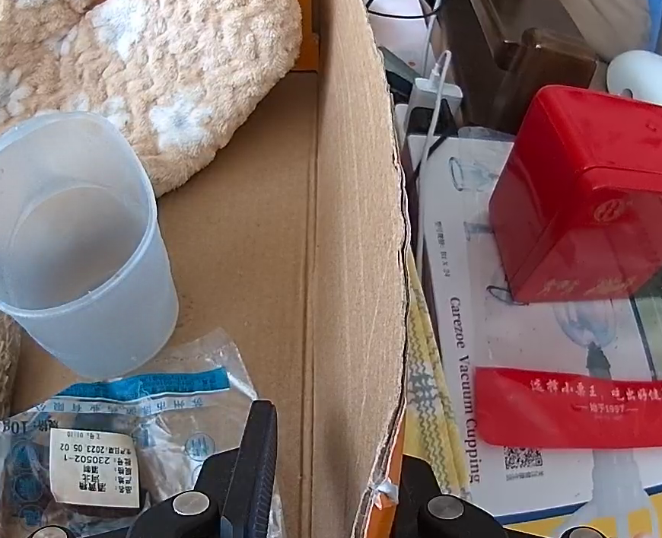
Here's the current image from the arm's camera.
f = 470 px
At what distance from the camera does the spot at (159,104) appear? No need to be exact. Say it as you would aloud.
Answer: One hundred ninety-four millimetres
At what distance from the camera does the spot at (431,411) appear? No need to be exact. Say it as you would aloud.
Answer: One hundred fifty-seven millimetres
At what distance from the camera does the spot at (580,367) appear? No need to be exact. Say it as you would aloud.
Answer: Two hundred fifty-seven millimetres
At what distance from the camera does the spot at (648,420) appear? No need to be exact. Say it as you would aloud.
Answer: Two hundred thirty-two millimetres
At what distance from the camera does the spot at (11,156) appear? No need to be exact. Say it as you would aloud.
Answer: One hundred twenty-eight millimetres
